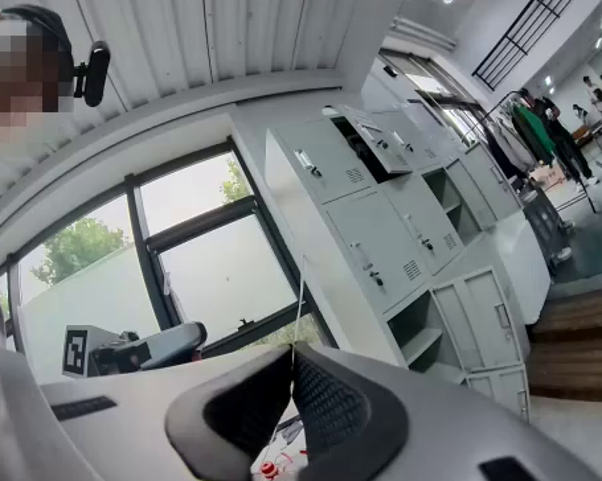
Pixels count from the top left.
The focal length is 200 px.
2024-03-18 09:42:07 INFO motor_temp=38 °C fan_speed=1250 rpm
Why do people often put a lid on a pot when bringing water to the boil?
A lid traps heat and steam, so the water boils sooner.
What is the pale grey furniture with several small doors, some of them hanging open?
A set of lockers
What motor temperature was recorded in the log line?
The recorded motor temperature was 38 °C.
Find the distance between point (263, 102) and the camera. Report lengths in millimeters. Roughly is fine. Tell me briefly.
Approximately 1530 mm.
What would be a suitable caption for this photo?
A tilted view past a gripper's dark, textured fingers toward lockers and windows in a bright room.
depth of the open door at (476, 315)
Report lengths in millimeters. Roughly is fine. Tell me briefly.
Approximately 574 mm.
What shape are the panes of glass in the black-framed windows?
The panes are roughly rectangular.
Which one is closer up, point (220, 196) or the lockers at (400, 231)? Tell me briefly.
Closer: the lockers at (400, 231)
